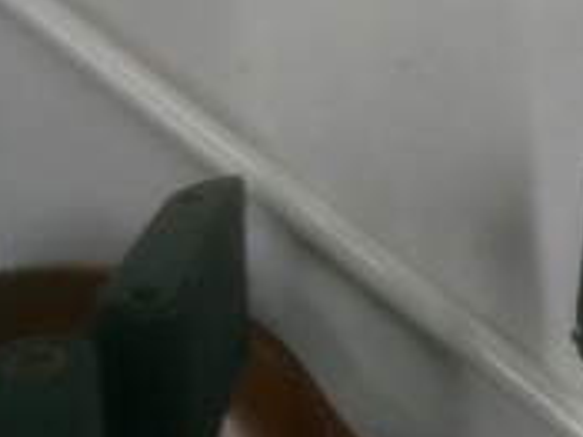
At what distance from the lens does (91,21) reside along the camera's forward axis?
0.12 metres

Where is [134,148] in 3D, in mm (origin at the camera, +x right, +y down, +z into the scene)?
(-25, -12, 120)

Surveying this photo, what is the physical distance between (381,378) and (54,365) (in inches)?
2.84

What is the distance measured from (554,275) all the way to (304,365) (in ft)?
0.15

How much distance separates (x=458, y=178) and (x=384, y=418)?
0.04 m

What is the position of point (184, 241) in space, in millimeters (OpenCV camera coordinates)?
(-11, 2, 79)

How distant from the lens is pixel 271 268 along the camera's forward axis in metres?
0.12

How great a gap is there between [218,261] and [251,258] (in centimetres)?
4.1

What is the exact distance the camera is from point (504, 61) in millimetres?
117

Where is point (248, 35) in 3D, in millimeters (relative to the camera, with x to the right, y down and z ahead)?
(-7, -30, 116)

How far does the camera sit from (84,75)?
0.12 meters

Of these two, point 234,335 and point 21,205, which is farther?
point 21,205

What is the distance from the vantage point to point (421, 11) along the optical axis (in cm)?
11.5

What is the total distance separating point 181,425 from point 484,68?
7.7 centimetres

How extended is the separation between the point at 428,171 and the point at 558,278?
30 mm

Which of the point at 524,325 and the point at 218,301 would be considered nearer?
the point at 218,301

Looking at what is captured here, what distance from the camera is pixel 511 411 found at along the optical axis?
127 mm

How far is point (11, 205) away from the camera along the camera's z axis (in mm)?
122

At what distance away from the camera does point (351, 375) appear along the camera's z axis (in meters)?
0.13

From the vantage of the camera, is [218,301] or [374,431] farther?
[374,431]

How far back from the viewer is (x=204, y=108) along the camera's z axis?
4.67 inches
